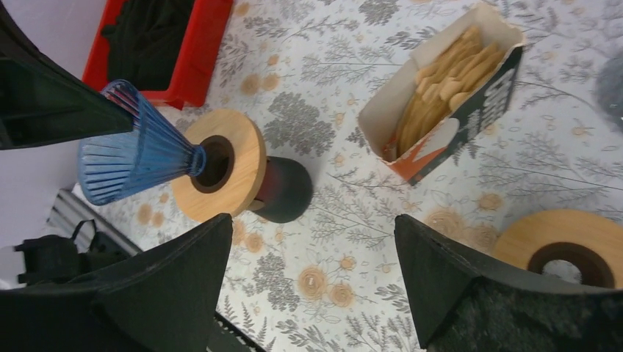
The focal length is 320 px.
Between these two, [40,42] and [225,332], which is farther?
[40,42]

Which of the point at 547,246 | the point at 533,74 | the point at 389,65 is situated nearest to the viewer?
the point at 547,246

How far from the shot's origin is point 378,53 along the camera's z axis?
1.400 feet

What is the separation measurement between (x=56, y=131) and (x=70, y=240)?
0.33m

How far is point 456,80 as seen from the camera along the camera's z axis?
264mm

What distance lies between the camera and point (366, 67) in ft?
1.41

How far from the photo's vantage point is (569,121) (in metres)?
0.32

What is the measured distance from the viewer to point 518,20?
356 mm

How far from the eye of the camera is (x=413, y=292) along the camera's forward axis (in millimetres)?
120

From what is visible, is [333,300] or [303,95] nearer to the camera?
[333,300]

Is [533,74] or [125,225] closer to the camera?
[533,74]

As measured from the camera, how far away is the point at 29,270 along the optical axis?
42.6 centimetres

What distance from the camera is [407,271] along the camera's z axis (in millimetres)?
127

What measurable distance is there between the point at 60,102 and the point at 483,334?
0.985 feet

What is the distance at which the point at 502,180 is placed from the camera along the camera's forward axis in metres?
0.33

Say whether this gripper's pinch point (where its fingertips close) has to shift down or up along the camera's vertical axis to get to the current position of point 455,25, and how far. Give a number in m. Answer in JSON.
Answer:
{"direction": "up", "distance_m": 0.144}

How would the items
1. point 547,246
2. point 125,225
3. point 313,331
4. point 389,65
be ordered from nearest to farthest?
point 547,246 → point 313,331 → point 389,65 → point 125,225

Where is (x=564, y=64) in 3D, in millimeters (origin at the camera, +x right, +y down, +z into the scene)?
(260, -120, 327)

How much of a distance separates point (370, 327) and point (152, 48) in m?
0.55

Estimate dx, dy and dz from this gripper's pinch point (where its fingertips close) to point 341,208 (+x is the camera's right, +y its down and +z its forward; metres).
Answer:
(0.035, 0.019, 0.256)

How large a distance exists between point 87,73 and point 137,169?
21.86 inches

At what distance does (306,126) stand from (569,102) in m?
0.30

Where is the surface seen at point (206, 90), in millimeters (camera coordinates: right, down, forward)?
(-190, -158, 560)

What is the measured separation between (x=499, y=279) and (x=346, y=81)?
40.2 cm

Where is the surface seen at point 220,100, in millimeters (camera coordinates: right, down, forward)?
(-161, -137, 544)

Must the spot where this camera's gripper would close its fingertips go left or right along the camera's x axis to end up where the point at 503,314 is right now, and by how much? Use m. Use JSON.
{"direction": "right", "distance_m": 0.038}

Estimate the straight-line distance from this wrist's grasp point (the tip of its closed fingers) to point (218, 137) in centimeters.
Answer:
21.0
